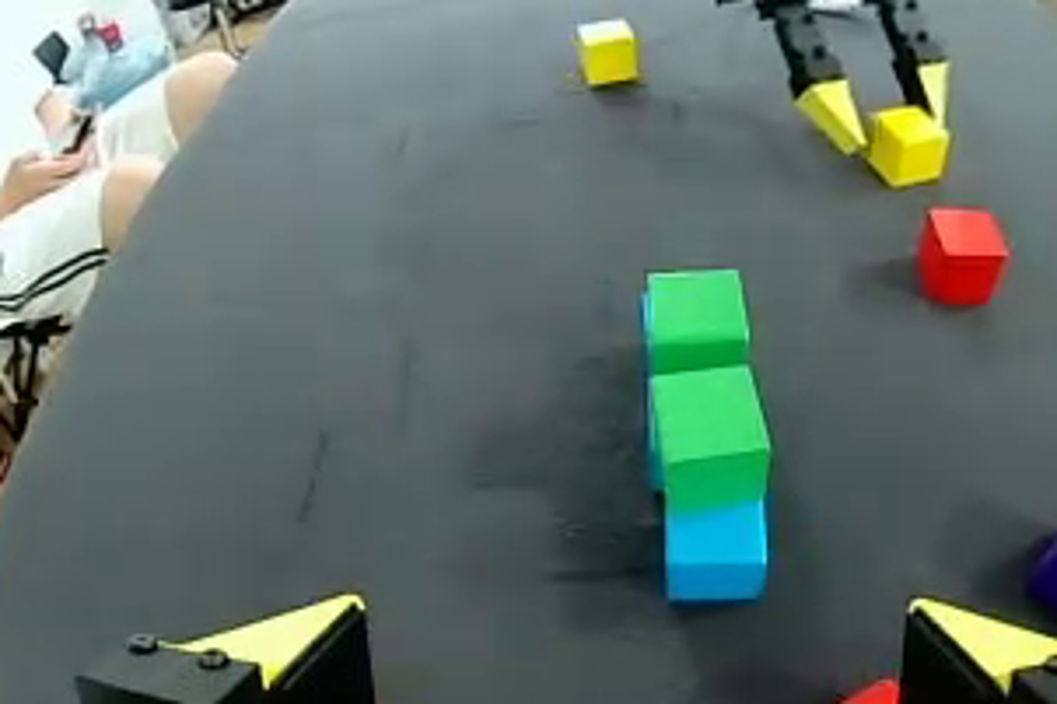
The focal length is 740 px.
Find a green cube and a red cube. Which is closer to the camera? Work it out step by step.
Green cube: pixel (712, 439), depth ≈ 20.2 cm
Red cube: pixel (960, 253), depth ≈ 28.8 cm
Depths: 20.2 < 28.8
Closer: green cube
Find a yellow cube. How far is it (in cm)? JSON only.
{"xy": [904, 152], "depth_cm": 34.8}
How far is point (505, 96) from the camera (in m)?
0.44
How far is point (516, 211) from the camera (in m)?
0.36
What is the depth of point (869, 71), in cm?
44.2
